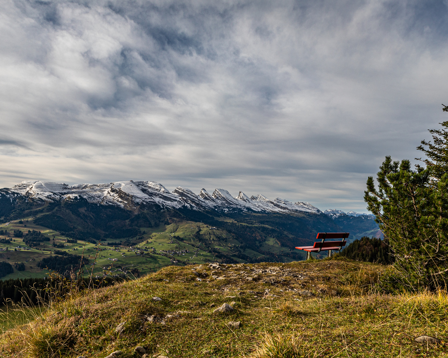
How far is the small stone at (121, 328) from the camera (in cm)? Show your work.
Endpoints: (125, 321), (116, 333)
Real size ≈ 37.7 cm
Apparent size = √((125 - 116)² + (333 - 321)²) = 15 px
Focal length ≈ 210 px
Depth = focal length × real size / apparent size = 210 × 37.7 / 15 = 527.8 cm
